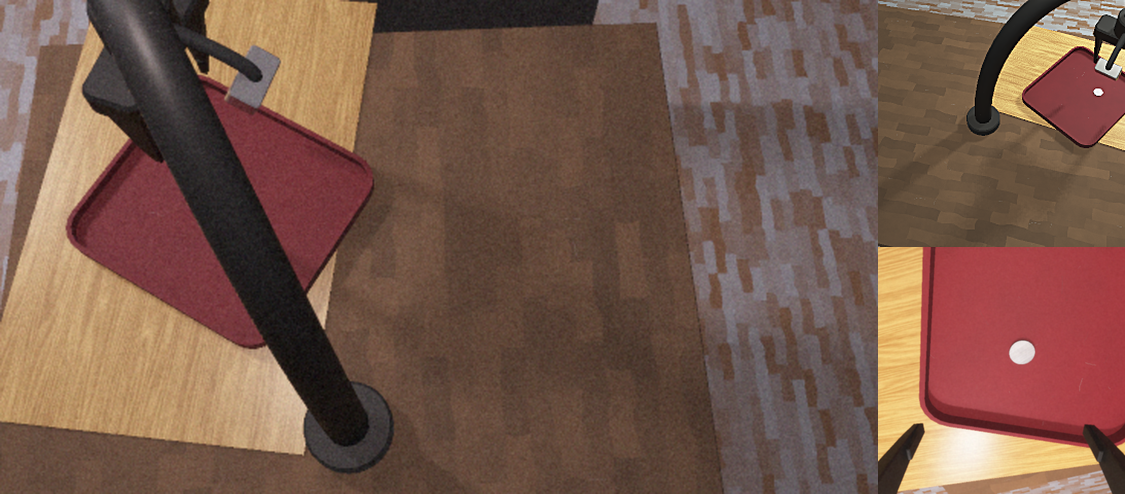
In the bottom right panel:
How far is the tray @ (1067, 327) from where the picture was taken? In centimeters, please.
19.8 cm

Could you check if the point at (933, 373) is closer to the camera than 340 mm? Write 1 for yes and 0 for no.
1

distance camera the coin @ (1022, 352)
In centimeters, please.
20.6 cm

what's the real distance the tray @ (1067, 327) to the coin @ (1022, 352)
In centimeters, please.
4.8 cm

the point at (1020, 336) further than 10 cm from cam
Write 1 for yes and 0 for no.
1

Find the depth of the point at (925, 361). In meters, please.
0.197 m

